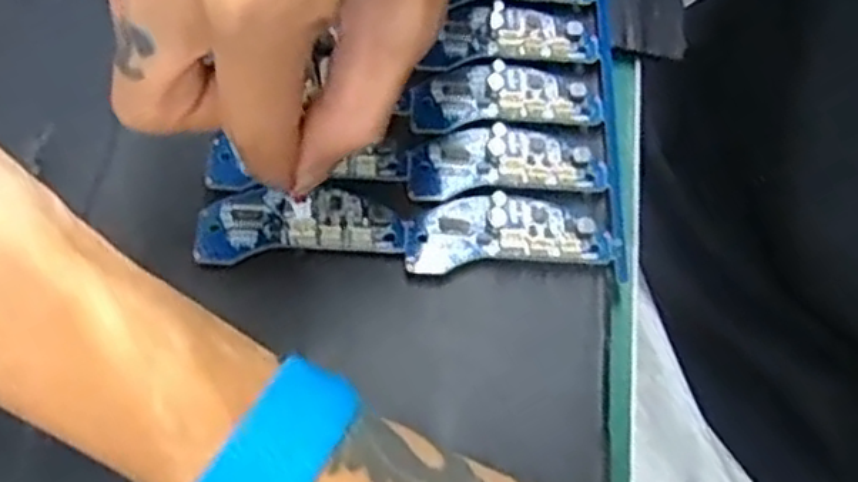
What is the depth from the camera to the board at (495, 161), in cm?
29.4
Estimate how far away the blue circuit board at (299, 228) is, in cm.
28.2
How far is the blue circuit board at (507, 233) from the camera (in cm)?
28.4
